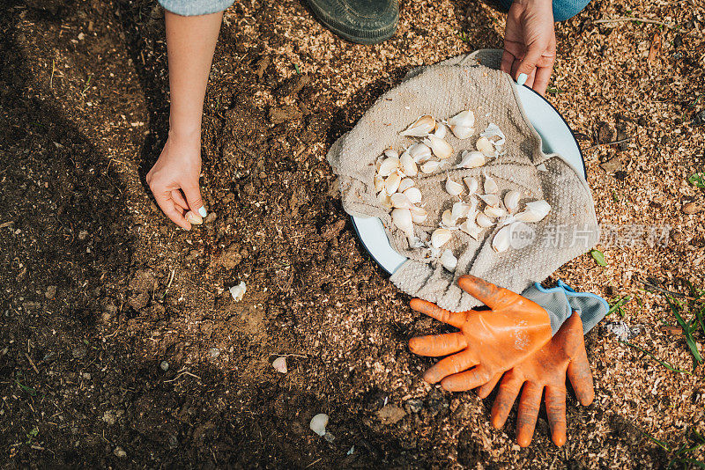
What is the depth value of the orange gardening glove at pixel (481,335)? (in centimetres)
66.6cm
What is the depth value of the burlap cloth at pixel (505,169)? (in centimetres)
68.8cm
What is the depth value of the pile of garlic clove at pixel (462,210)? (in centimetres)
67.6cm
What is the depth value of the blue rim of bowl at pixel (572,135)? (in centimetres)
69.1cm
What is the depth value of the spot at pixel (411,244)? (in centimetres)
67.8cm
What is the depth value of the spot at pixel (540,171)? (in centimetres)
68.8cm
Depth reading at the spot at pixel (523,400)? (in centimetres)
65.3cm
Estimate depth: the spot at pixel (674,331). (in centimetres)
70.6cm
